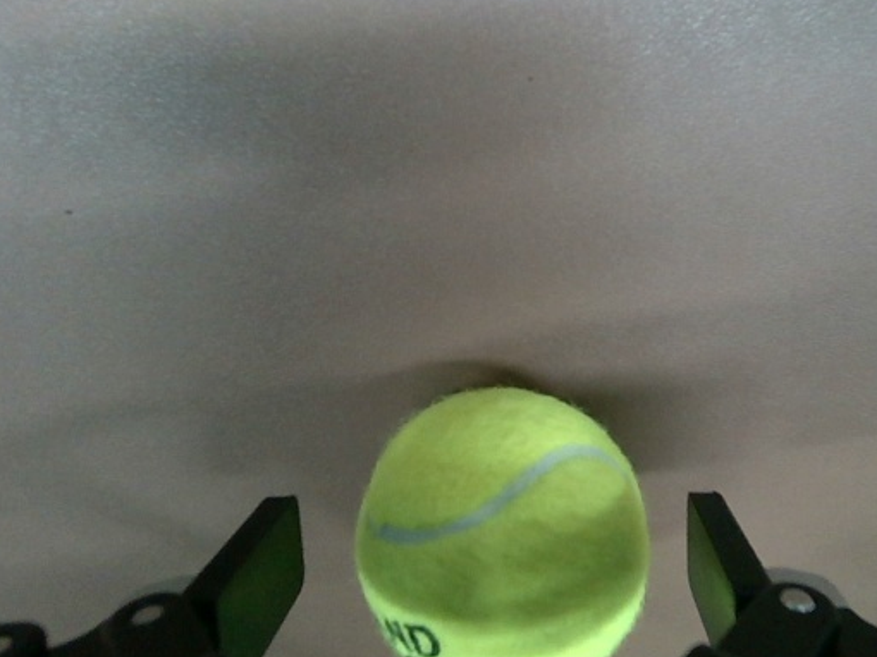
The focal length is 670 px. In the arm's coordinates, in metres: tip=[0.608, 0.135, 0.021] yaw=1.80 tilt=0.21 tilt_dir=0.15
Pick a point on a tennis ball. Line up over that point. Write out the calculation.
Tennis ball: at (501, 525)
Spot straight below the gripper: (494, 508)
Offset right in the image: about 0.003 m
Offset up in the image: about 0.018 m (measured in the arm's xy plane; from this camera angle, the point appears below the landing spot)
Image right, in the arm's axes = (cos(yaw), sin(yaw)) = (cos(1.80), sin(1.80)) = (-0.227, 0.974)
Image up, in the arm's axes = (-sin(yaw), cos(yaw)) = (-0.974, -0.227)
Move = offset right * image right + offset up * image up = 0.003 * (-0.227, 0.974) + 0.018 * (-0.974, -0.227) = (-0.018, -0.001) m
Goal = tip + move = (0.608, 0.135) + (-0.018, -0.001) = (0.590, 0.134) m
Length of the move = sqrt((-0.018)^2 + (-0.001)^2) = 0.018 m
Already lined up (within 0.02 m)? 0.018 < 0.02, so yes
